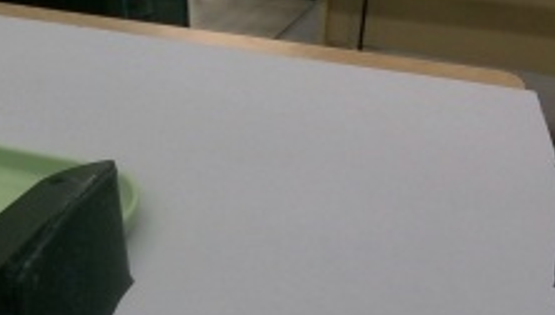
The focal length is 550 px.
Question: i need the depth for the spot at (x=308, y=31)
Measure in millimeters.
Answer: ~2669 mm

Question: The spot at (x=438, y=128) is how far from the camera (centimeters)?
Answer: ~35.3 cm

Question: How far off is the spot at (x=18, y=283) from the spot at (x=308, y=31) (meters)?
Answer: ~2.678 m

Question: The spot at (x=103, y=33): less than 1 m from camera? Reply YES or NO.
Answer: YES

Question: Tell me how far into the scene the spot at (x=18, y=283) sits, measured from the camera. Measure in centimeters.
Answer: ~6.9 cm

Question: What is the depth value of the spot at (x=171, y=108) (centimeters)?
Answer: ~36.6 cm

